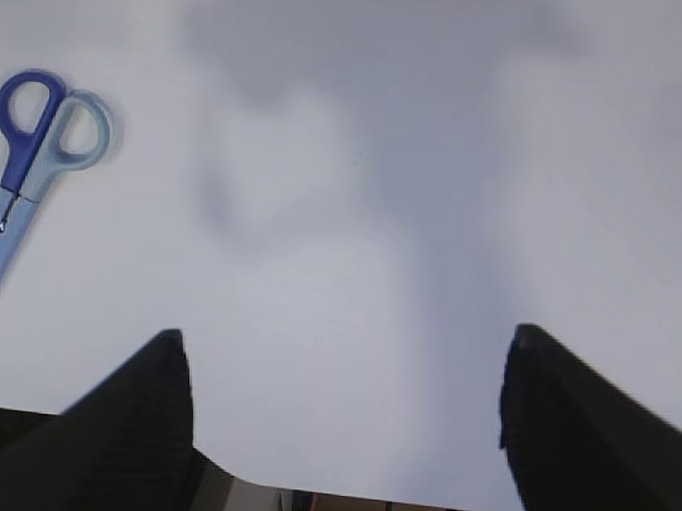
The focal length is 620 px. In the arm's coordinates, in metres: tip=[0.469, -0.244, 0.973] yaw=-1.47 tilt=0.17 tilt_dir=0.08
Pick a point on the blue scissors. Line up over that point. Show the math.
Blue scissors: pixel (37, 157)
Spot straight below the gripper: (335, 173)
Gap right in the picture ≈ -0.135 m
Gap up in the picture ≈ 0.010 m
Picture right, in the arm's axes = (cos(yaw), sin(yaw)) = (cos(-1.47), sin(-1.47)) = (0.101, -0.995)
Picture up, in the arm's axes = (-sin(yaw), cos(yaw)) = (0.995, 0.101)
Move = gap right × picture right + gap up × picture up = -0.135 × (0.101, -0.995) + 0.010 × (0.995, 0.101) = (-0.004, 0.135) m
New position = tip + move = (0.469, -0.244) + (-0.004, 0.135) = (0.465, -0.109) m
Distance to move = √((-0.004)² + 0.135²) = 0.135 m
Lined up before the move (within 0.02 m)? 0.135 ≥ 0.02, so no
